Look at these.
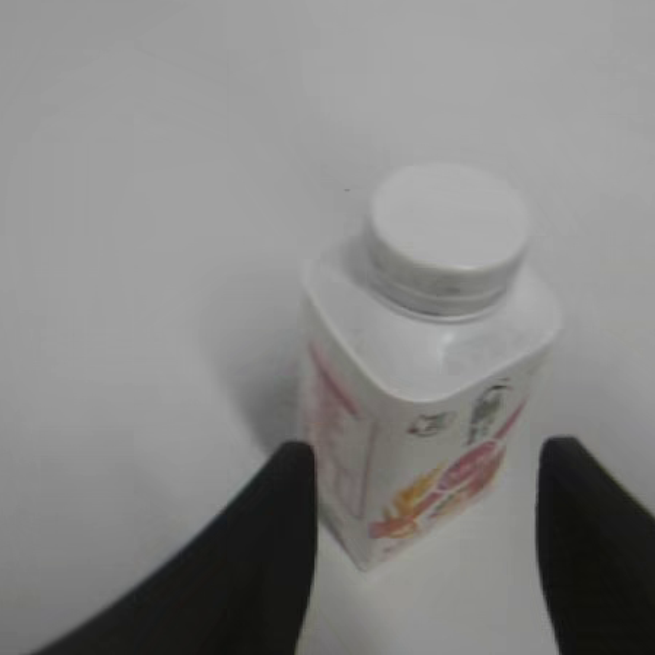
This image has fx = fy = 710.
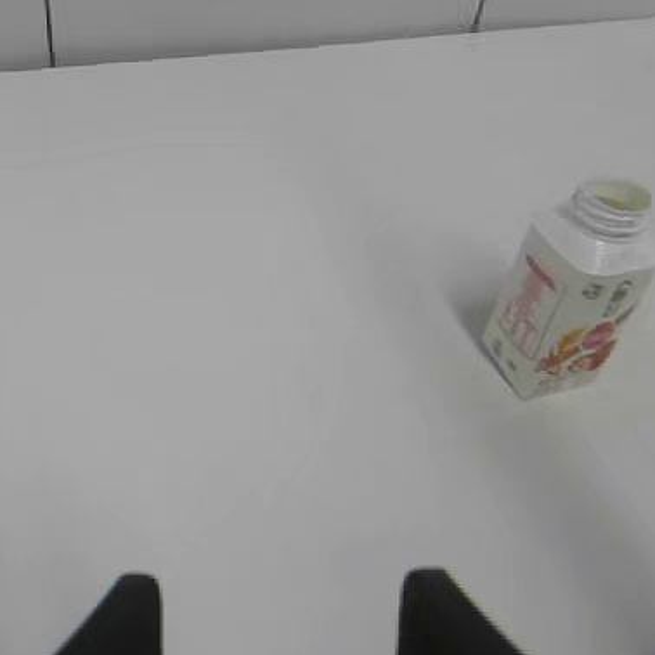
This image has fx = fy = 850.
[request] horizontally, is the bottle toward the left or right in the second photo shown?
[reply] right
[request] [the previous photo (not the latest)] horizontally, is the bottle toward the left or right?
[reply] right
